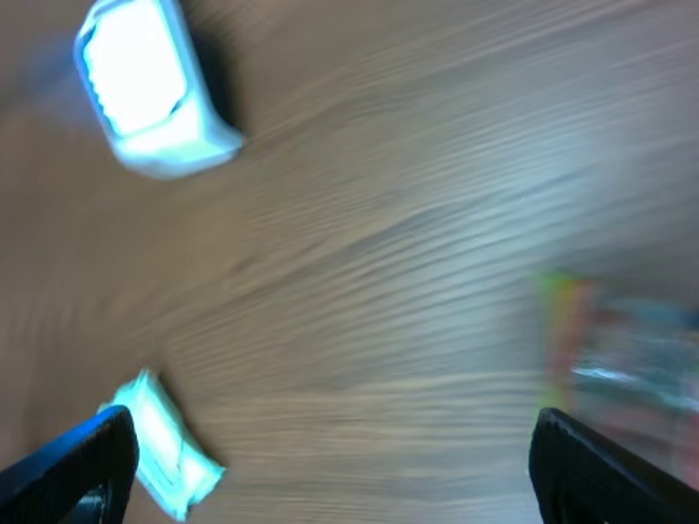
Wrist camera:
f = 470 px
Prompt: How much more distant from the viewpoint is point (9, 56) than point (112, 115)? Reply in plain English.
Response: Around 15.7 cm deeper.

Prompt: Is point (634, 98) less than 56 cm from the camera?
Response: Yes.

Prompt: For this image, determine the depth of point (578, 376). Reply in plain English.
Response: Roughly 30.6 cm.

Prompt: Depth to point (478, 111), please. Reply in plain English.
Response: I'd estimate 32.4 cm.

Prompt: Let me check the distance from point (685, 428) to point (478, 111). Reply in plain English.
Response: About 22.6 cm, straight-line.

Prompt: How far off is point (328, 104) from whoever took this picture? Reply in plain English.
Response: I'd estimate 36.8 cm.

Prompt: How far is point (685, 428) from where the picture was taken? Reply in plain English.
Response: Estimated at 26.9 cm.

